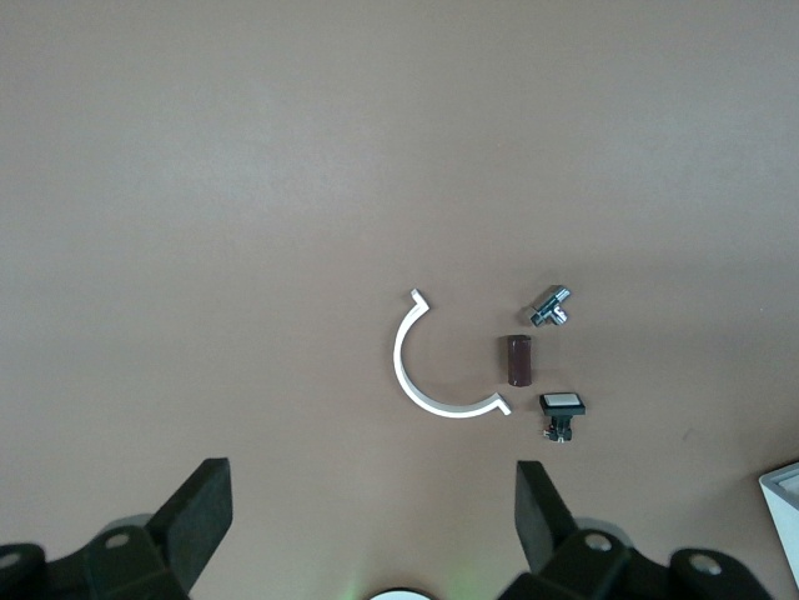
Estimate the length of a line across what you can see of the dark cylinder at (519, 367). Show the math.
Physical size ≈ 6.5 cm
Edges: (519, 335), (519, 386)
Apparent size = 386 - 335 = 51 px
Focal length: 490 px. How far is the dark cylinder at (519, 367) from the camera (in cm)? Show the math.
Distance from the camera = focal length * physical size / apparent size = 490 * 6.5 / 51 = 62.5 cm
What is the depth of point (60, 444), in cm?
68.2
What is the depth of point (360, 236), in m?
0.609
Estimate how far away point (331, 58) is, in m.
0.569
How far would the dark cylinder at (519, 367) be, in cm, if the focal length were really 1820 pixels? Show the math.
Distance from the camera = focal length * physical size / apparent size = 1820 * 6.5 / 51 = 232.0 cm
